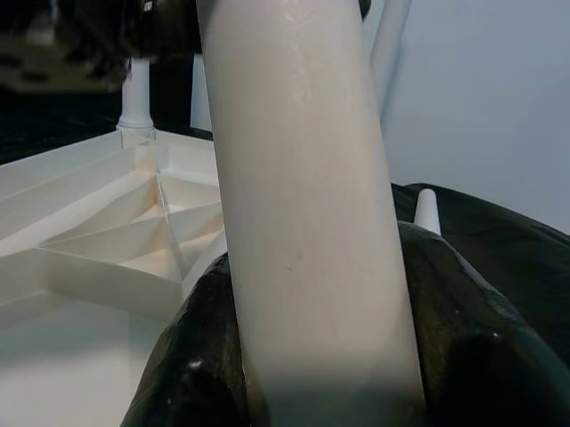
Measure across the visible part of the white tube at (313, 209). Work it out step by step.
Actual size ≈ 3.1 cm
Edge pixels: (225, 221), (391, 199)
Size in the image = √((391 − 225)² + (221 − 199)²) = 167 px
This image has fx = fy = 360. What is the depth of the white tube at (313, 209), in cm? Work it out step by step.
Depth = focal length × actual size ÷ size in the image = 360 × 3.1 ÷ 167 = 6.7 cm
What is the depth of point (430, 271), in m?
0.063
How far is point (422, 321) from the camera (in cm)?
6.4
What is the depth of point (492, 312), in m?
0.054
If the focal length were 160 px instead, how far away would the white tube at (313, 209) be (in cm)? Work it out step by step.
Depth = focal length × actual size ÷ size in the image = 160 × 3.1 ÷ 167 = 3.0 cm
